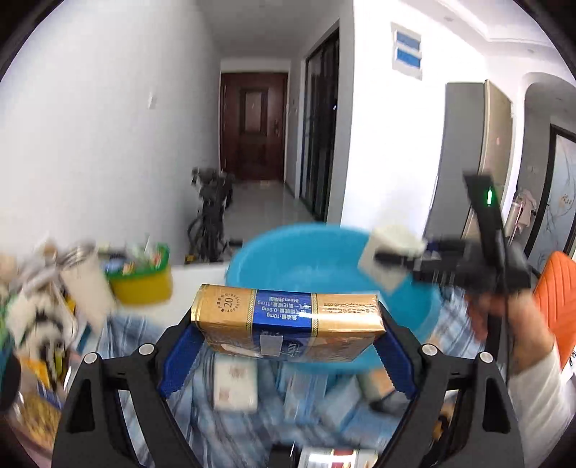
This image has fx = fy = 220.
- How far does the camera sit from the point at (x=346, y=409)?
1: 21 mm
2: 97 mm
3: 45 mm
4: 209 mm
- 4
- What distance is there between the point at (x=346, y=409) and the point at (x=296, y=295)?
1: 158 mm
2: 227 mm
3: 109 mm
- 2
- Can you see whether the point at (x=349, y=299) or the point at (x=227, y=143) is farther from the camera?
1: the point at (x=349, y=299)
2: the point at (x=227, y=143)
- 2
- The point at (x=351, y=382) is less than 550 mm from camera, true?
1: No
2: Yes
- 2
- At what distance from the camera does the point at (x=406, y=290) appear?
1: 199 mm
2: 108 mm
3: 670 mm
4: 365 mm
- 4
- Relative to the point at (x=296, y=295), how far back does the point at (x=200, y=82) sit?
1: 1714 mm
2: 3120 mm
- 1
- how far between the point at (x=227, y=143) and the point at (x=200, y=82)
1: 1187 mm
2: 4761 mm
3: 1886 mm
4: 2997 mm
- 3
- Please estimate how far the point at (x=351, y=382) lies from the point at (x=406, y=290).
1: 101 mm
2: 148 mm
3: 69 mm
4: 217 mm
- 4
